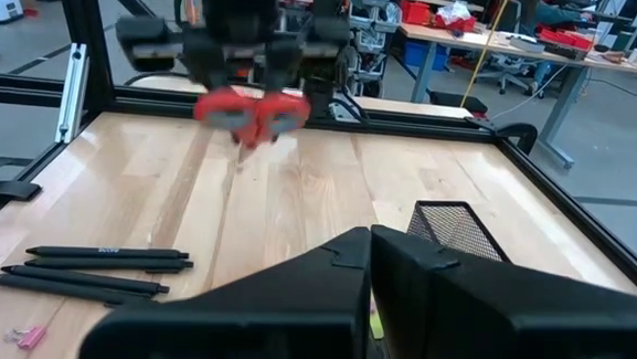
**Can you tell me whether point 583,45 or point 158,160 is closer to the camera? Answer in a sentence.**
In this photo, of point 583,45 and point 158,160, the one closer to the camera is point 158,160.

**Can you tell me whether point 590,20 or point 383,106 is closer to the camera? Answer in a sentence.**
In this photo, of point 590,20 and point 383,106, the one closer to the camera is point 383,106.

**Can you tell me whether point 489,70 or point 325,212 is closer to the camera? Answer in a sentence.**
In this photo, of point 489,70 and point 325,212, the one closer to the camera is point 325,212.

**How far does the camera sit from point 6,126? (in meters) Answer in a sentence.**
Looking through the camera, point 6,126 is about 2.01 m away.

**Quick check: how far is point 590,20 from point 158,160? (in meters) Answer in a sentence.**
From point 590,20 to point 158,160 it is 4.31 m.

